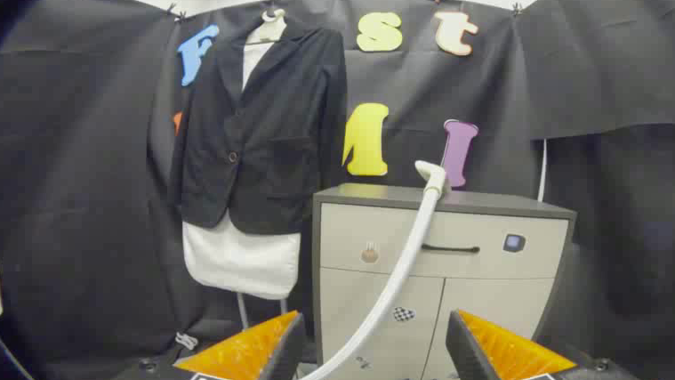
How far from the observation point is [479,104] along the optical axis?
3.373 ft

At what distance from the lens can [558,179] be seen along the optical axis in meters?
0.846

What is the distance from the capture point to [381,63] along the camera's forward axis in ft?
3.475

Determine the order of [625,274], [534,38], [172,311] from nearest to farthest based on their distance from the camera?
[625,274] → [534,38] → [172,311]

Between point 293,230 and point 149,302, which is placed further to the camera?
point 149,302

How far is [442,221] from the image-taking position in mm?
502

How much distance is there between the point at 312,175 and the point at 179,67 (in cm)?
114.9

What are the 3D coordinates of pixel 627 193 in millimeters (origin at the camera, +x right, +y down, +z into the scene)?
(801, -13, 510)

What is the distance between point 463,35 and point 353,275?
115.4 cm

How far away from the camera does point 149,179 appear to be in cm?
120.0

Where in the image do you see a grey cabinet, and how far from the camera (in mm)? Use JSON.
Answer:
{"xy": [463, 262], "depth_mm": 497}

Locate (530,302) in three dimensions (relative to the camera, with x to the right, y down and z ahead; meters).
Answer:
(0.402, 0.269, 0.473)

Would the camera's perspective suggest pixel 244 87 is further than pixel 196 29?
No

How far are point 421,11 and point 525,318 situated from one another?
4.423ft

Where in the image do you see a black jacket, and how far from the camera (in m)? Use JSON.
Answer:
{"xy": [262, 133], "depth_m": 0.650}

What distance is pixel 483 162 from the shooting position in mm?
1058

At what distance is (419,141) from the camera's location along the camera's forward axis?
1.064 meters

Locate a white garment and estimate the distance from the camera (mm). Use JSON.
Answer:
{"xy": [243, 258], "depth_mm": 658}

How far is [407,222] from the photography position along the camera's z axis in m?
0.513

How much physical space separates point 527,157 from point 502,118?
0.211 m
